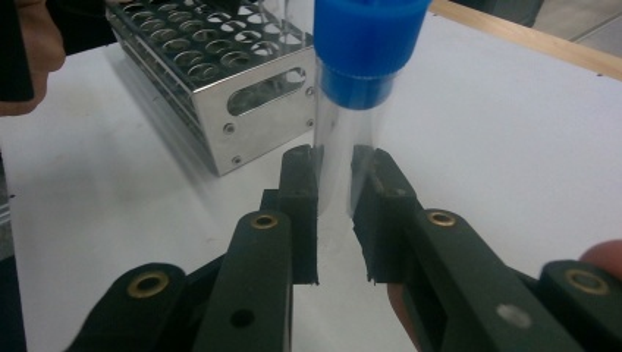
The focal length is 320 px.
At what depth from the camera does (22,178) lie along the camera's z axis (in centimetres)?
24.4

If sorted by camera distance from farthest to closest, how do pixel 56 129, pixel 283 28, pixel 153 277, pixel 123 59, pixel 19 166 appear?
pixel 123 59, pixel 56 129, pixel 19 166, pixel 283 28, pixel 153 277

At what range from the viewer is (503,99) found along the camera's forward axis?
29.6 centimetres

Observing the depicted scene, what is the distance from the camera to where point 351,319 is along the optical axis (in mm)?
170

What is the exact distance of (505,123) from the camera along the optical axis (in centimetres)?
27.2

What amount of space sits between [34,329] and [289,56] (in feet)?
0.711

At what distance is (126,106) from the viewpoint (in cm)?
30.1

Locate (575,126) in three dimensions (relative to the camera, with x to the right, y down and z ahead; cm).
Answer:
(22.4, -4.1, 26.7)

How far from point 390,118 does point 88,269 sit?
9.80 inches

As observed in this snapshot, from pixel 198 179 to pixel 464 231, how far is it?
0.676 ft

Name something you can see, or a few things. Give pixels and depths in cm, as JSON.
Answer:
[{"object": "blue-capped tube", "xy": [351, 125], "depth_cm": 6.7}]

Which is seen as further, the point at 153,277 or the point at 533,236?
the point at 533,236

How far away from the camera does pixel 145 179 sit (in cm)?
24.0

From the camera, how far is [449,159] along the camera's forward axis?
9.70 inches

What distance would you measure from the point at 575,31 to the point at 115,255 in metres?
2.502

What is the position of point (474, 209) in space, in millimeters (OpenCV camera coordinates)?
(111, 23, 215)

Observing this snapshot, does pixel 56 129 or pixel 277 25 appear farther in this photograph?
pixel 56 129

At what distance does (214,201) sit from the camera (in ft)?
0.738
